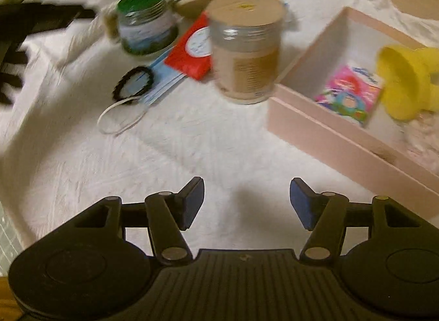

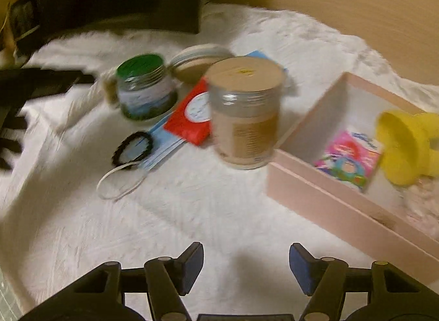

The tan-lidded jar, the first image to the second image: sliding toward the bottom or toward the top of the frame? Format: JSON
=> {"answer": "toward the bottom"}
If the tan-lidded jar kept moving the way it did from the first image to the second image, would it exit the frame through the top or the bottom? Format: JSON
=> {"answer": "the bottom"}
